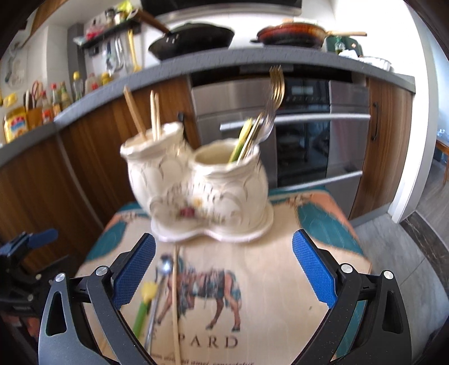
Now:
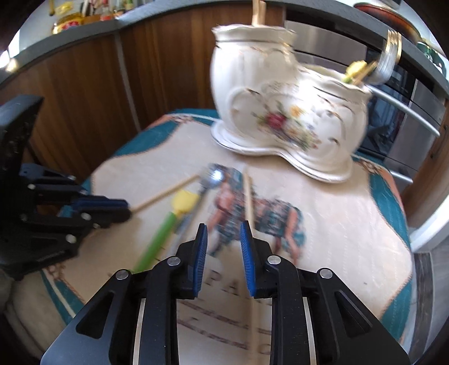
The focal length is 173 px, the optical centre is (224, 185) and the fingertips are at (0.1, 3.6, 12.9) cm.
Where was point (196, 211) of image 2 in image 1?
[159, 295]
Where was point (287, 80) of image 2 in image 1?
[183, 179]
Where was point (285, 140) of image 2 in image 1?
[203, 221]
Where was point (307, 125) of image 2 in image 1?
[209, 210]
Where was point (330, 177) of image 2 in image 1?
[250, 236]
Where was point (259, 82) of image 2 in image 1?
[162, 191]
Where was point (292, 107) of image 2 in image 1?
[195, 199]
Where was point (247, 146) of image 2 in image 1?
[179, 233]
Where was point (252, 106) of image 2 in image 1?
[165, 209]
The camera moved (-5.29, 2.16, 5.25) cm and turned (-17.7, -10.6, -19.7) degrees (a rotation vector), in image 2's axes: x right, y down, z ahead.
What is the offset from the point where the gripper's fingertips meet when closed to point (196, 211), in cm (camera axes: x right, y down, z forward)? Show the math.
Match in image 1: (159, 295)
Lens distortion: too large to triangulate
Depth by eye ≈ 16.1 cm
Right of the camera = (x - centre x) * depth / focal length = (196 - 224) * 16.1 / 173 = -2.6 cm
Down from the camera = (y - centre y) * depth / focal length = (211 - 185) * 16.1 / 173 = 2.4 cm
Offset = (right, down, depth) - fingertips = (-2.6, 2.4, 16.1) - (0.1, 3.6, 12.9) = (-2.7, -1.2, 3.2) cm
Between the fingers? no
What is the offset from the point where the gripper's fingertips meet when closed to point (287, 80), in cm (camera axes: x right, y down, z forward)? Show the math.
Match in image 1: (183, 179)
Lens distortion: too large to triangulate
Depth by eye ≈ 12.6 cm
Right of the camera ≈ 5.6 cm
Down from the camera ≈ -9.4 cm
Offset = (right, down, depth) - fingertips = (5.6, -9.4, 12.6) - (0.1, 3.6, 12.9) = (5.5, -13.0, -0.3) cm
Between the fingers? no
